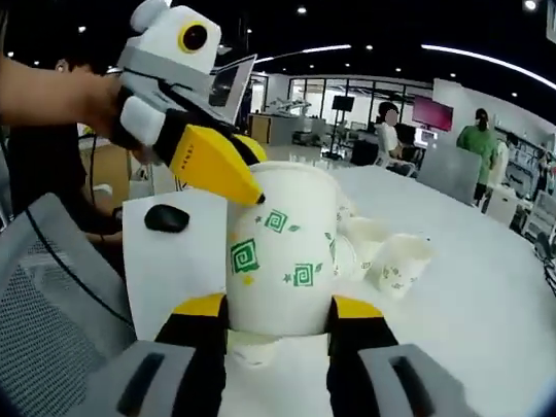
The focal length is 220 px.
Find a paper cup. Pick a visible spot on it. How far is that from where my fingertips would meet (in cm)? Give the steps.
Where the fingertips would meet: pixel (294, 280), depth: about 12.8 cm
Paper cup: pixel (280, 239), depth: about 9.6 cm
Ahead = object depth - fingertip depth = 9.6 - 12.8 = -3.2 cm
Right of the fingertips: about -0.9 cm
Down from the fingertips: about -3.4 cm
Distance = sqrt(ahead^2 + right^2 + down^2) = sqrt((-3.2)^2 + (-0.9)^2 + (-3.4)^2) = 4.8 cm
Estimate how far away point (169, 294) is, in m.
0.246
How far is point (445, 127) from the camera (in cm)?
213.7
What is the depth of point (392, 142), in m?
1.995
